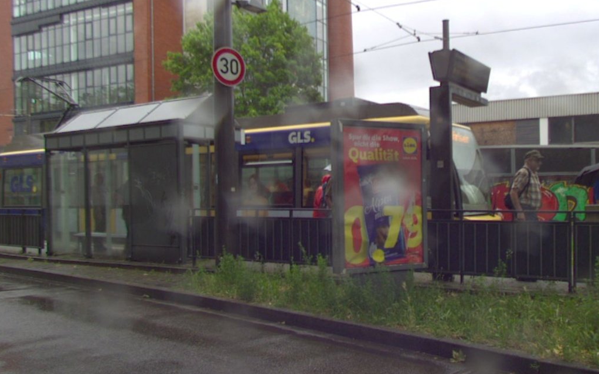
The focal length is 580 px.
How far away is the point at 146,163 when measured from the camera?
1121 cm

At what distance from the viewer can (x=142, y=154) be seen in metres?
11.3

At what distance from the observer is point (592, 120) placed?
21326mm

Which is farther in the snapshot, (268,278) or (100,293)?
(100,293)

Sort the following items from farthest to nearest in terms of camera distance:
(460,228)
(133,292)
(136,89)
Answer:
1. (136,89)
2. (133,292)
3. (460,228)

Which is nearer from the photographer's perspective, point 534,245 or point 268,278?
point 534,245

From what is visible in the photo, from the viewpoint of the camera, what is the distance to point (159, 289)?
9.11 m

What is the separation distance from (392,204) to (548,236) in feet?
6.50

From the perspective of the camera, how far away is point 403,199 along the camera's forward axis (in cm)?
742

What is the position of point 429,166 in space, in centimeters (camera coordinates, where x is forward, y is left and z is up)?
(761, -172, 27)

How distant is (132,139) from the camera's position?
1153cm

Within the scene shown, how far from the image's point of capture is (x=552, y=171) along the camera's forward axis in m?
16.2

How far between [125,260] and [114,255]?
1.17 ft

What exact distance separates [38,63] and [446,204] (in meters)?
43.1

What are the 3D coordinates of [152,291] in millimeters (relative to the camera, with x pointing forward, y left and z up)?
(9205, 2242, -1549)

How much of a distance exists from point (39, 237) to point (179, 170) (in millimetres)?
4687

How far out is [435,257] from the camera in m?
7.83

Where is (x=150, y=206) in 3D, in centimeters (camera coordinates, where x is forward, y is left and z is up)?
(1118, 274, -36)

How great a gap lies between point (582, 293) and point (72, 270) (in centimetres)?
919

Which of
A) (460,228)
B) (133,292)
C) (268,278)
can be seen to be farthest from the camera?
(133,292)

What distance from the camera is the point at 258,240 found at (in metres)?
9.63

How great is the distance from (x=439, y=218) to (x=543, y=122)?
16498 mm

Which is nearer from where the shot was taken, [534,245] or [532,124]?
[534,245]
